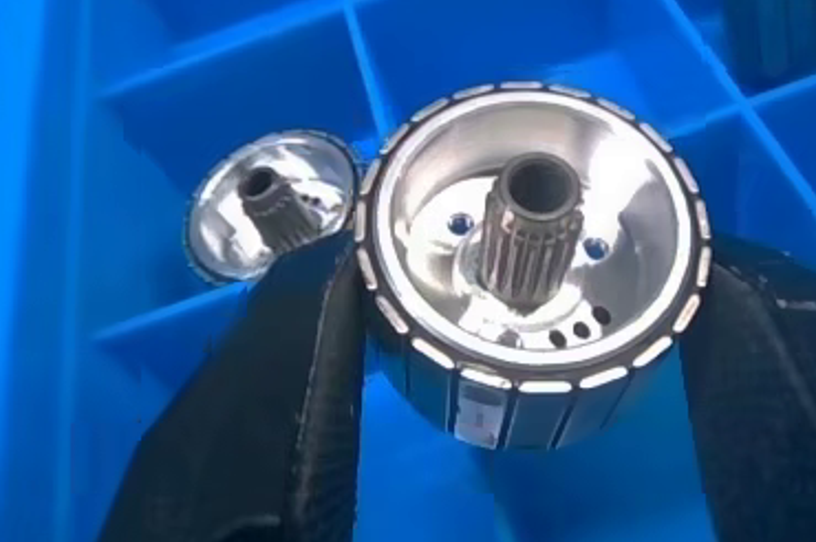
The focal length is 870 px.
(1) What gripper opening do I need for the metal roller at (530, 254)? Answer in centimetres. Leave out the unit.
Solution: 3.9
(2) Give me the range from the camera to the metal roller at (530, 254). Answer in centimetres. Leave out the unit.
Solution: 9.3
